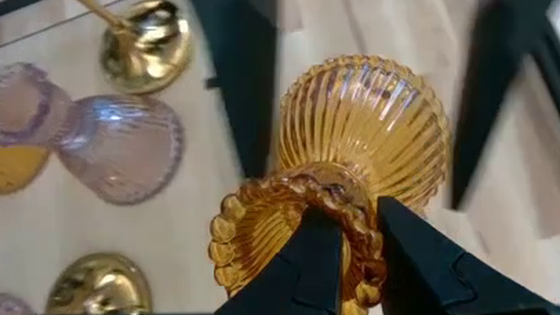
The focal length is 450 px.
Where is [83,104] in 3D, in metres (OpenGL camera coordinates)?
(-0.107, 0.029, -0.254)

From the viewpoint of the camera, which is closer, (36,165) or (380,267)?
(380,267)

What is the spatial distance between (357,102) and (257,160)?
0.033 metres

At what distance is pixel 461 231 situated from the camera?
1.168ft

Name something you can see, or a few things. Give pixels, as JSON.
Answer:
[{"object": "amber holder", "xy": [345, 176]}]

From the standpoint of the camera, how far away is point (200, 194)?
272 mm

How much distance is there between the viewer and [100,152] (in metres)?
0.256

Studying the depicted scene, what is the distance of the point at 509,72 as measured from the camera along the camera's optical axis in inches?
4.44

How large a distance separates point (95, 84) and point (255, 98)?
225 millimetres

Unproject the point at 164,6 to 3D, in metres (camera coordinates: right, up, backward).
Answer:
(-0.079, 0.105, -0.316)

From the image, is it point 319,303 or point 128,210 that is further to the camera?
point 128,210

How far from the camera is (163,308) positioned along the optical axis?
0.261 m

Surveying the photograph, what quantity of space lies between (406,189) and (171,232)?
0.182m

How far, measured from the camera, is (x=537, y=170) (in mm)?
348

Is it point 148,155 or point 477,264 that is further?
point 148,155

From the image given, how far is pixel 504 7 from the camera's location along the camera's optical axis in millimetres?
108

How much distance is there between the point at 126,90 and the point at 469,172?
0.797 feet

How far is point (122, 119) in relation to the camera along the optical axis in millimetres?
265
